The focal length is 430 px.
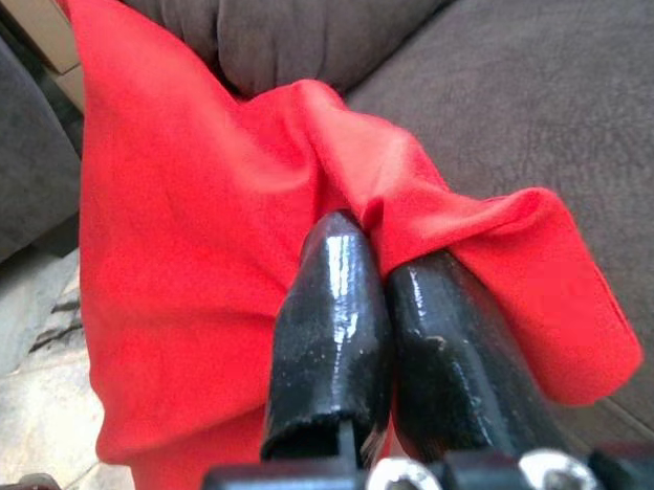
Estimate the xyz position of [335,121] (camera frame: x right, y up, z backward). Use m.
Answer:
(0.002, 0.034, -0.116)

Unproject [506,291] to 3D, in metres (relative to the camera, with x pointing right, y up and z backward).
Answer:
(0.032, -0.008, -0.076)

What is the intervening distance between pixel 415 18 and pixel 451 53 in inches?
1.54

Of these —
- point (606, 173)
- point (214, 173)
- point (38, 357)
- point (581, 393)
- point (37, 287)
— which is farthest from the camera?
point (37, 287)

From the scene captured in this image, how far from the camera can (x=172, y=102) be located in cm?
18.8

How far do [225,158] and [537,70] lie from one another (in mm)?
165

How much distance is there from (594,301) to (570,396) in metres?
0.02

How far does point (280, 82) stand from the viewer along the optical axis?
24.2 cm

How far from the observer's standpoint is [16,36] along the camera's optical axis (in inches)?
33.54

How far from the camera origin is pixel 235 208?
12.0cm

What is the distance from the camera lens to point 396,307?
6.3cm

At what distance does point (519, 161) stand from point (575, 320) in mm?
127

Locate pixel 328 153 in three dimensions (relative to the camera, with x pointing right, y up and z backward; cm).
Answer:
(0.0, 2.3, -10.4)

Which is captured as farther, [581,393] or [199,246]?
[199,246]

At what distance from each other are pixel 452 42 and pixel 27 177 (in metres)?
0.80

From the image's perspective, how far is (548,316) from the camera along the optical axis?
0.08m

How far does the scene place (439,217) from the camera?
74mm

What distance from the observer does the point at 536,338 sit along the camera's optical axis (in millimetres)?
80

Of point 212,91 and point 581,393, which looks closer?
point 581,393

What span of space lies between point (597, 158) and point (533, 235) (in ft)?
0.41

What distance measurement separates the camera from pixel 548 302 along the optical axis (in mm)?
78

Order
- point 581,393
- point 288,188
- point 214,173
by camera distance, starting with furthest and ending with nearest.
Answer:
point 214,173
point 288,188
point 581,393

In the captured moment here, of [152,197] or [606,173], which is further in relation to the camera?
[152,197]
